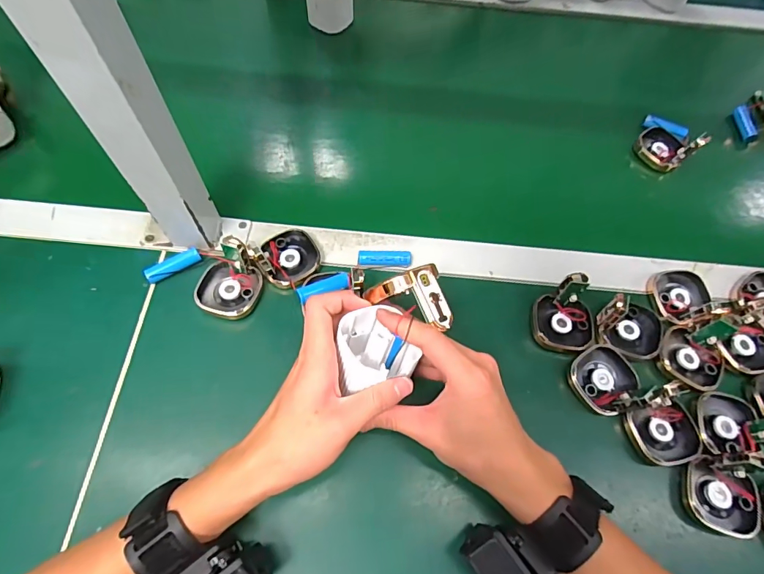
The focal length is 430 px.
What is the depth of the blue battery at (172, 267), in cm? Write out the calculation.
Edges: (145, 278), (198, 252)
Real size ≈ 5.5 cm
Size in the image = √((198 - 145)² + (278 - 252)²) = 59 px
Distance = focal length · real size / size in the image = 430 · 5.5 / 59 = 40.1 cm
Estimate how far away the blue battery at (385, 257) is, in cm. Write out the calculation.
Edges: (357, 258), (412, 258)
Real size ≈ 5.2 cm
Size in the image = 412 - 357 = 55 px
Distance = focal length · real size / size in the image = 430 · 5.2 / 55 = 40.7 cm
